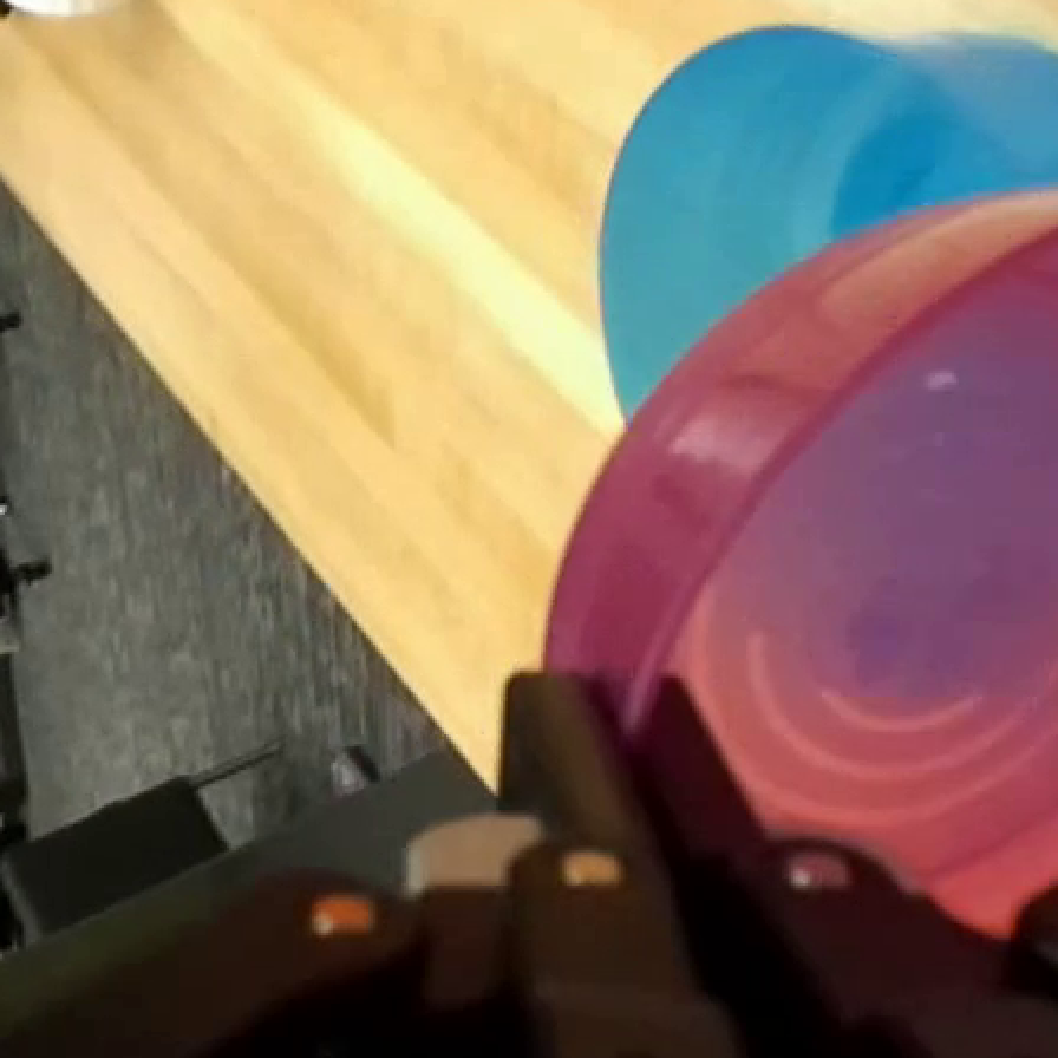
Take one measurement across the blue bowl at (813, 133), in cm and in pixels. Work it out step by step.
Actual size ≈ 8.9 cm
Edges: (601, 259), (1055, 54)
Size in pixels = √((1055 − 601)² + (259 − 54)²) = 498 px
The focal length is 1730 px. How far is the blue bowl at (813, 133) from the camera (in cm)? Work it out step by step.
Distance = focal length × actual size / size in pixels = 1730 × 8.9 / 498 = 30.9 cm
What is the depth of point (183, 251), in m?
0.656
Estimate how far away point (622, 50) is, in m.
0.386
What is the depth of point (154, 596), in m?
4.204
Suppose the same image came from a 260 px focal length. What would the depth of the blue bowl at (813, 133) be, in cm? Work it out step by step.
Distance = focal length × actual size / size in pixels = 260 × 8.9 / 498 = 4.6 cm
